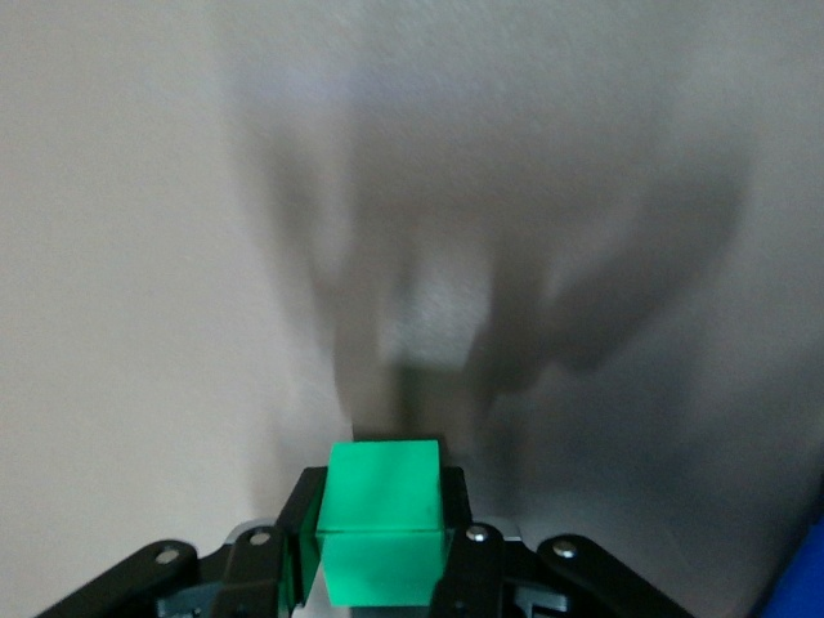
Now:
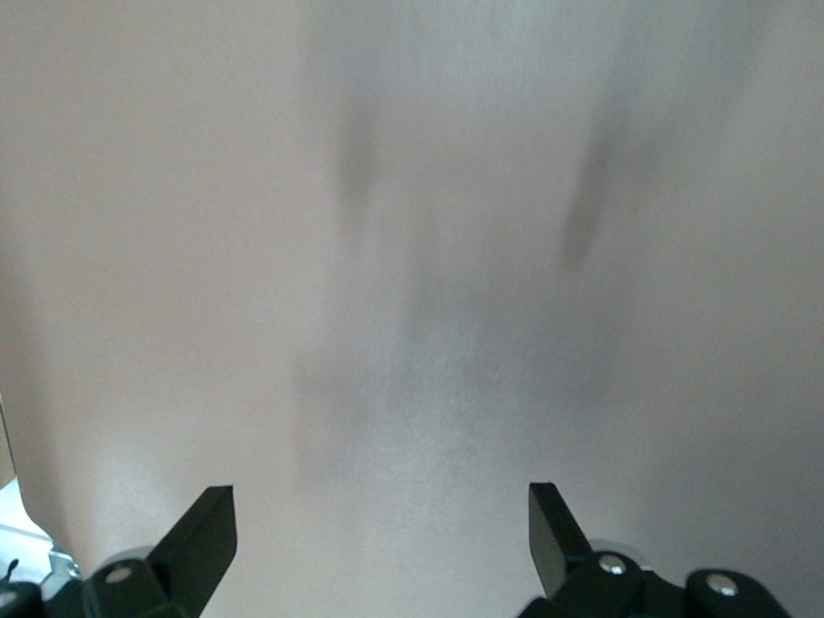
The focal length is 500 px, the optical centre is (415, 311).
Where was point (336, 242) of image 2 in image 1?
out of view
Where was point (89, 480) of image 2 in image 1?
out of view
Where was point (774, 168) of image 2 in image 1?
out of view
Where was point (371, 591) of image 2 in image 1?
[67, 286]
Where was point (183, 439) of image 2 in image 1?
out of view
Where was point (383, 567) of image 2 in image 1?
[61, 222]
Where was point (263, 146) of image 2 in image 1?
out of view
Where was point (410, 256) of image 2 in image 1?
out of view
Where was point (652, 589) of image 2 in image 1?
on the gripper
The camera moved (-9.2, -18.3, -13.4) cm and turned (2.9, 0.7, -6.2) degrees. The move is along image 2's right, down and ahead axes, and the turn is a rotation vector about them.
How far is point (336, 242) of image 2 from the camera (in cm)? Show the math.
In image 1: out of view, so can't triangulate
Estimated depth ≈ 22.1 cm
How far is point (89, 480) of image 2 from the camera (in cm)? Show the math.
In image 1: out of view, so can't triangulate
Estimated depth ≈ 30.1 cm
